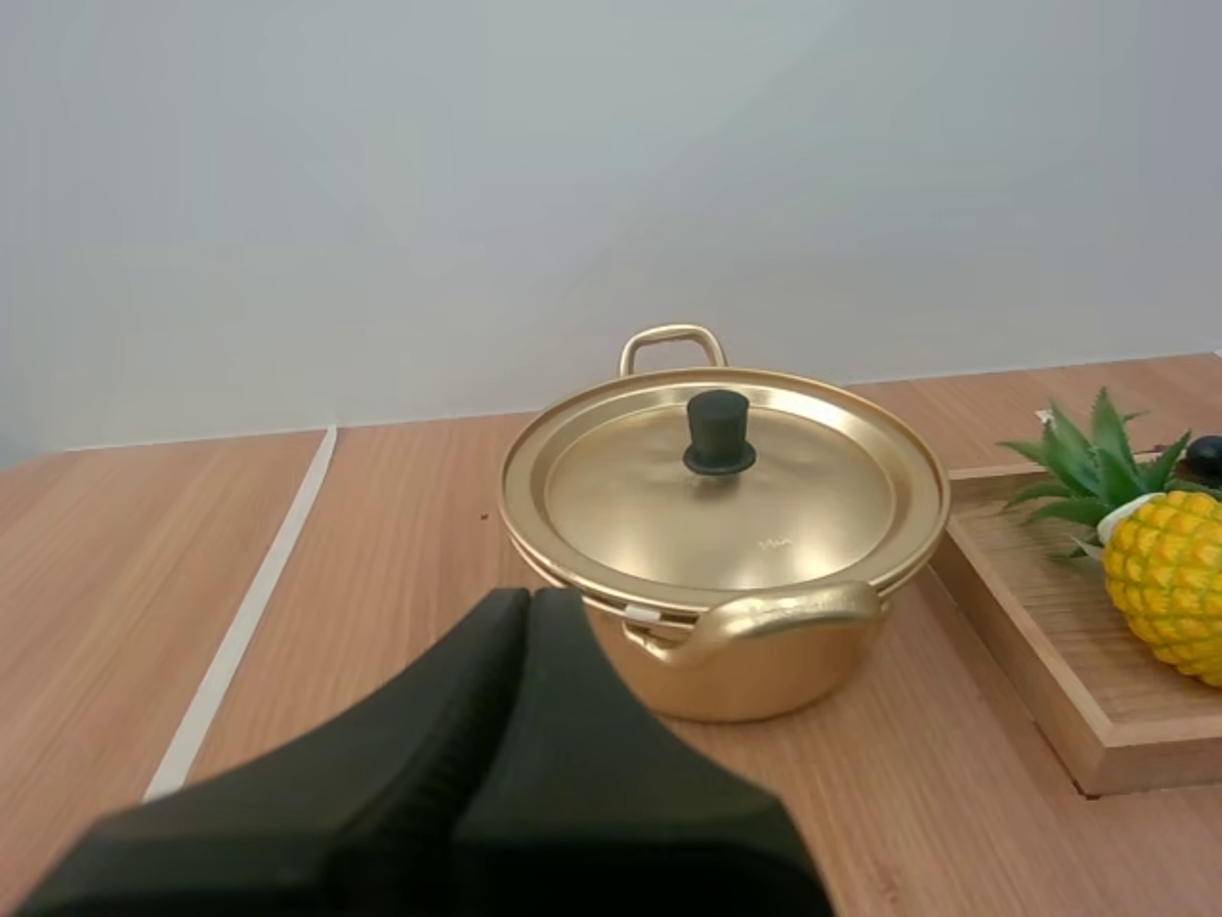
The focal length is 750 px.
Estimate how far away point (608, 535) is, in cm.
26.2
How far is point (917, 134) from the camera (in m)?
0.43
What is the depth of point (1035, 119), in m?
0.43
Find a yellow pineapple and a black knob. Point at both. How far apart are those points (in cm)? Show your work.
Yellow pineapple: pixel (1169, 572), depth ~ 25.6 cm
Black knob: pixel (718, 434), depth ~ 27.6 cm
Offset across the image ~ 16.2 cm
Depth offset = 27.6 - 25.6 = 2.0 cm
Distance = sqrt(offset across the image**2 + depth offset**2) = sqrt(16.2**2 + 2.0**2) = 16.3 cm
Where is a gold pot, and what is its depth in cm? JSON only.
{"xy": [747, 631], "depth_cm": 19.9}
